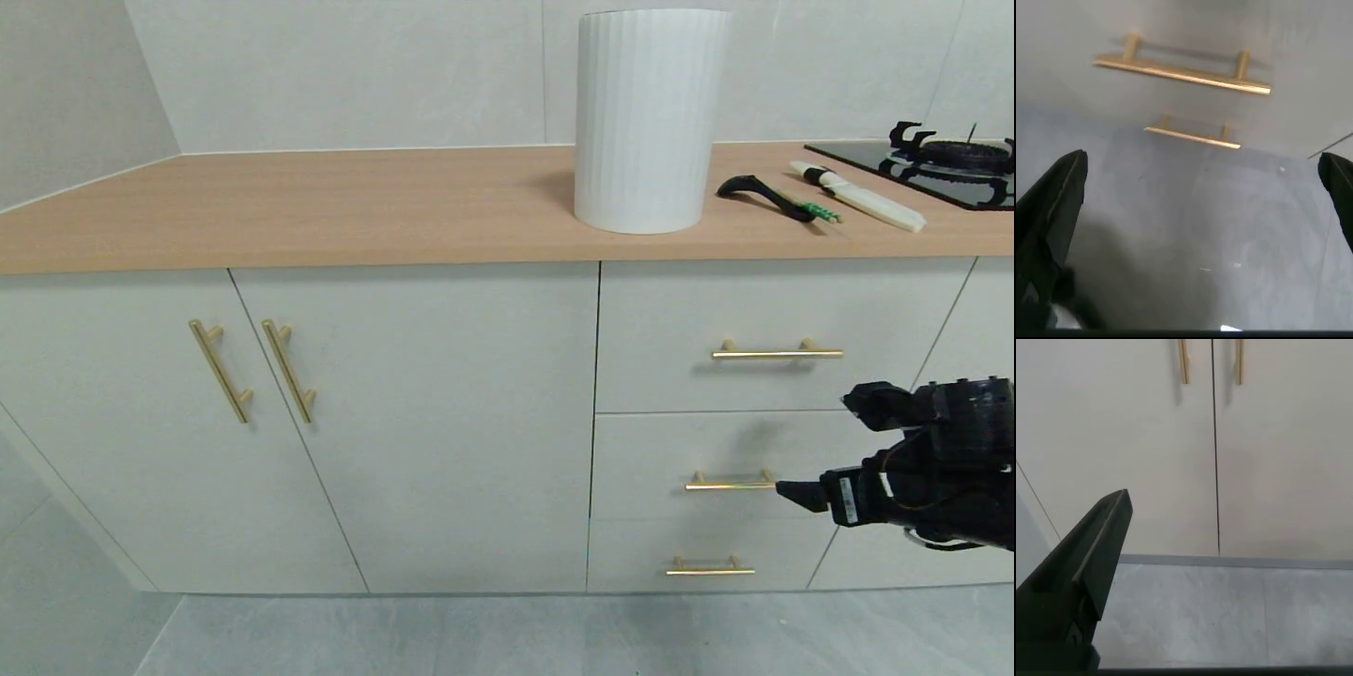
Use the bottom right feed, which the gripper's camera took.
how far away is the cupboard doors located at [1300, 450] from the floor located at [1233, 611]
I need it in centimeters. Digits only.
42.3
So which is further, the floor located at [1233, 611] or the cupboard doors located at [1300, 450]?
floor
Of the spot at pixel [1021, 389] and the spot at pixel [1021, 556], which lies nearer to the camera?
spot at pixel [1021, 389]
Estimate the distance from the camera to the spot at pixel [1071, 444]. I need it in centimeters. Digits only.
51.5
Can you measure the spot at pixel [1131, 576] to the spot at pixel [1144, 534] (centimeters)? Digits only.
21.6
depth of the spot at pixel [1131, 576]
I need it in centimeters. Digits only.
80.9
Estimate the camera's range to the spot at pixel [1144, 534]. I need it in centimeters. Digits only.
64.0
